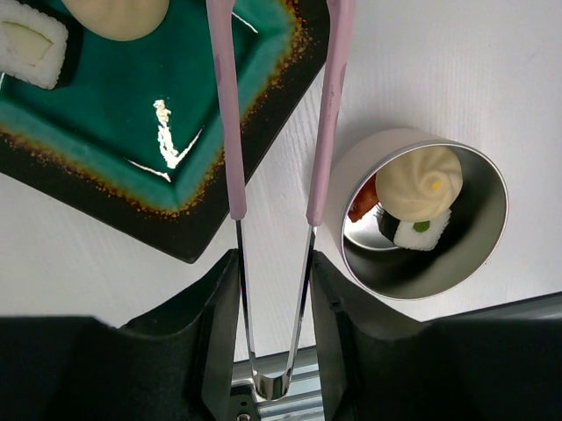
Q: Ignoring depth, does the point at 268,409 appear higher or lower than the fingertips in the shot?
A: The point at 268,409 is lower in the shot.
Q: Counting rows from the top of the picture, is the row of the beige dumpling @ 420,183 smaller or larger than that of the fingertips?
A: The row number is smaller for the beige dumpling @ 420,183.
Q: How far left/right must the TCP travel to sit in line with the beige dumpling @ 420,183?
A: For the beige dumpling @ 420,183: 3.5 in to the right.
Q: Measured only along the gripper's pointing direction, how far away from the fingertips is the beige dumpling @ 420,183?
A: Roughly 2.9 in ahead of the tips.
